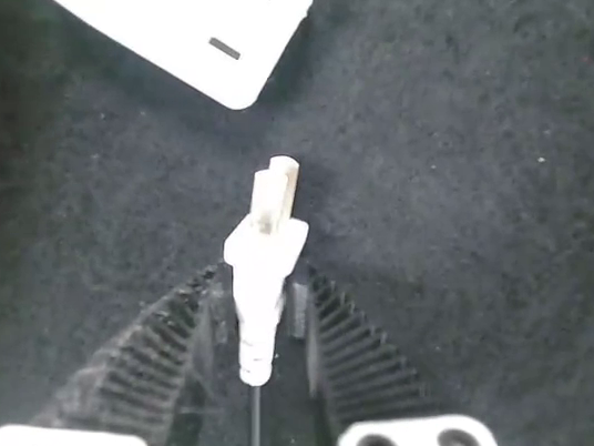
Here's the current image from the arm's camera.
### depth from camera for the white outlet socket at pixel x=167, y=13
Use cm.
8.5 centimetres

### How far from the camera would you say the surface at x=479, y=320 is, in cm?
12.4 centimetres

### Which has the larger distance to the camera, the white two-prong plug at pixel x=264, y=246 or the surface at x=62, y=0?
the white two-prong plug at pixel x=264, y=246

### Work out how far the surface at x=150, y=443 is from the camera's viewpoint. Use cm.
7.7 centimetres

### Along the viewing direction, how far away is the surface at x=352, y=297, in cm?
12.1 centimetres

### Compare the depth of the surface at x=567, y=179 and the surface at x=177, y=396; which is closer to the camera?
the surface at x=177, y=396

